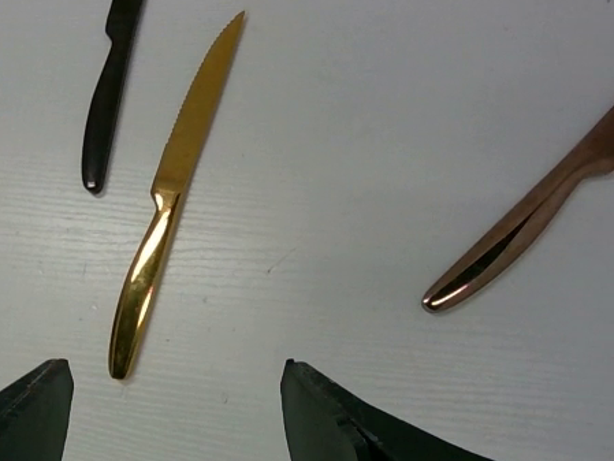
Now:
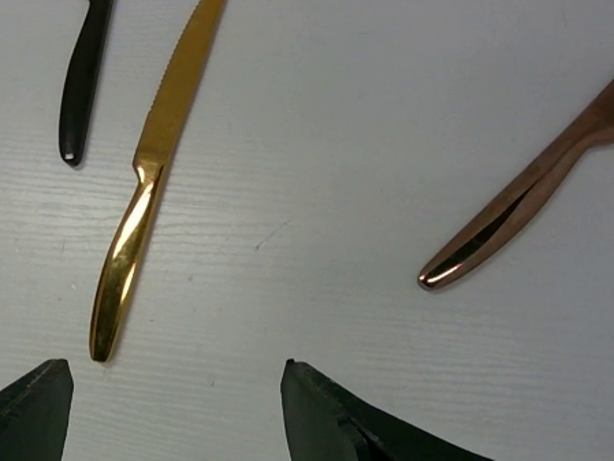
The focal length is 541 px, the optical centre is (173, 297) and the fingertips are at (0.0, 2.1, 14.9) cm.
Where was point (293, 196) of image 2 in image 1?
[303, 222]
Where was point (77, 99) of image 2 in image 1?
[99, 131]
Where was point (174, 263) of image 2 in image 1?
[189, 285]
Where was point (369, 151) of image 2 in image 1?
[378, 180]
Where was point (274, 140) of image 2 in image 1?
[285, 170]
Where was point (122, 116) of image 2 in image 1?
[141, 148]
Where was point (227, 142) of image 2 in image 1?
[240, 172]
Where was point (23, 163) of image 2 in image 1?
[47, 191]
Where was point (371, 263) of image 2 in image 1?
[378, 286]
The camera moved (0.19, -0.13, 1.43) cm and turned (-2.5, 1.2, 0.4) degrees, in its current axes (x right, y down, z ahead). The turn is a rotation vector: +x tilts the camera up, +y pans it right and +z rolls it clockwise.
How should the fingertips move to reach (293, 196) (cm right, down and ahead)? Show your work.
In image 1: (303, 222)
Lens distortion: small
Without the rotation = (303, 222) rotated by (2.5, -1.2, -0.4) degrees = (291, 197)
Shift in x = 291 - 293 = -2 px, too small to triangulate
Depth by eye ≈ 25.9 cm
Right of the camera = (x - centre x) × depth / focal length = (293 - 173) × 25.9 / 541 = 5.7 cm
Down from the camera = (y - centre y) × depth / focal length = (196 - 297) × 25.9 / 541 = -4.8 cm
Offset = (right, down, depth) - fingertips = (5.7, -4.8, 25.9) - (0.0, 2.1, 14.9) = (5.7, -6.9, 11.0) cm
Between the fingers? no
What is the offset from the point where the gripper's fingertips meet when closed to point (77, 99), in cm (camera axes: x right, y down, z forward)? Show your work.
In image 1: (99, 131)
Lens distortion: small
Without the rotation = (99, 131) rotated by (2.5, -1.2, -0.4) degrees = (85, 105)
Shift in x = 85 - 77 = 8 px, too small to triangulate
Depth by eye ≈ 28.8 cm
Right of the camera = (x - centre x) × depth / focal length = (77 - 173) × 28.8 / 541 = -5.1 cm
Down from the camera = (y - centre y) × depth / focal length = (99 - 297) × 28.8 / 541 = -10.5 cm
Offset = (right, down, depth) - fingertips = (-5.1, -10.5, 28.8) - (0.0, 2.1, 14.9) = (-5.1, -12.6, 13.9) cm
Between the fingers? no
